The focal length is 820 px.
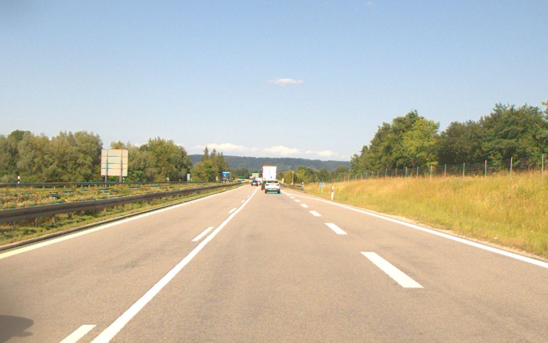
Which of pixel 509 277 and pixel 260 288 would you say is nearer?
pixel 260 288

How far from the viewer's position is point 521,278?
13.1m

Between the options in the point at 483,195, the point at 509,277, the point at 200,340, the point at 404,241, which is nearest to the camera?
the point at 200,340

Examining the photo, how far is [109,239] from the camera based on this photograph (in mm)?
21071

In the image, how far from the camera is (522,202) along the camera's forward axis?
1280 inches

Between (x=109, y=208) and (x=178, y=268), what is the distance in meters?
21.3

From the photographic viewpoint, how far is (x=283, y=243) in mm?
19935

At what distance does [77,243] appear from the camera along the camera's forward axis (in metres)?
20.0

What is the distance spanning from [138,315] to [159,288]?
7.45 feet

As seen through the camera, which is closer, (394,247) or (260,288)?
(260,288)

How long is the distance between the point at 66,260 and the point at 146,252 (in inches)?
90.9

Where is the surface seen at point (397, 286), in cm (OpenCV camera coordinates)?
(180, 160, 1194)

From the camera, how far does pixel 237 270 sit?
13875mm

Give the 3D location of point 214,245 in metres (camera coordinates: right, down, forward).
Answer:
(-1.38, 1.64, 19.09)

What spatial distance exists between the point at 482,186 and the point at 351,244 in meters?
24.5

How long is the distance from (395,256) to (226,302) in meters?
7.06

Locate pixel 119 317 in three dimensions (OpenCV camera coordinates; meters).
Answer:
(-1.72, 1.55, 9.22)

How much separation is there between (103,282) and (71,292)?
0.91m

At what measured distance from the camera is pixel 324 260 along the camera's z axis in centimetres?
1579

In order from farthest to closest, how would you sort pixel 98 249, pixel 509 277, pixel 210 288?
pixel 98 249 > pixel 509 277 > pixel 210 288

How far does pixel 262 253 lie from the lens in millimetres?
16980

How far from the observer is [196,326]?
8691 mm

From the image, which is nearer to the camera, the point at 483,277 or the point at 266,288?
the point at 266,288
